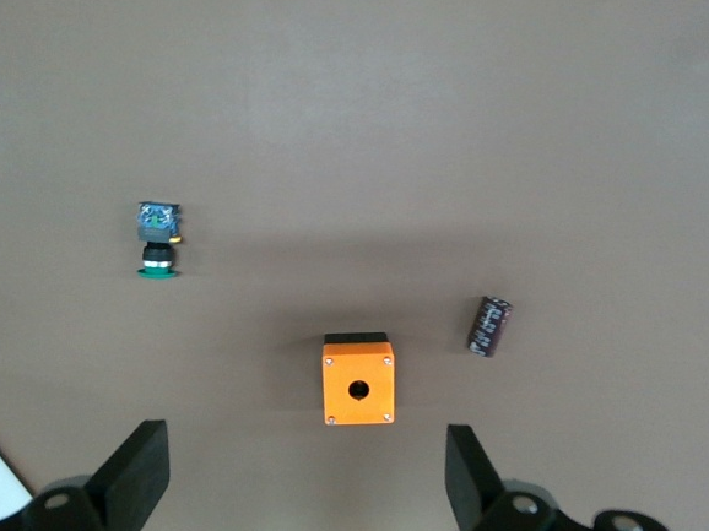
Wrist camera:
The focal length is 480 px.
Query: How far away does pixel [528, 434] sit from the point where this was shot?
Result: Close to 57.8 cm.
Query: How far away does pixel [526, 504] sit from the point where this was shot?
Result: Close to 10.4 cm.
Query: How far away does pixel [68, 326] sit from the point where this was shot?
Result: Close to 52.6 cm.
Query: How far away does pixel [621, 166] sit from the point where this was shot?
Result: Close to 50.6 cm.
